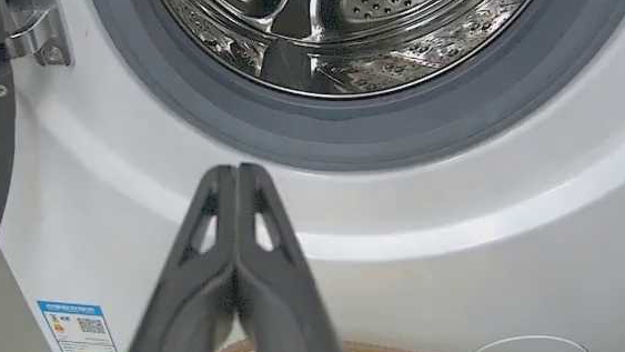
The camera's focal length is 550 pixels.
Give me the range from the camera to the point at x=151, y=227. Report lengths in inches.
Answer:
Approx. 17.7in
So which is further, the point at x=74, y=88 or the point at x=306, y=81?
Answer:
The point at x=306, y=81
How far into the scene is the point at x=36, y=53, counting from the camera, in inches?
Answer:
Approx. 14.2in
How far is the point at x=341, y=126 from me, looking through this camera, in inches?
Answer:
Approx. 17.3in
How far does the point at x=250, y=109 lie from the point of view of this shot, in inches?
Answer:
Approx. 16.9in
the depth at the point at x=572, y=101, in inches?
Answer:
Approx. 14.9in
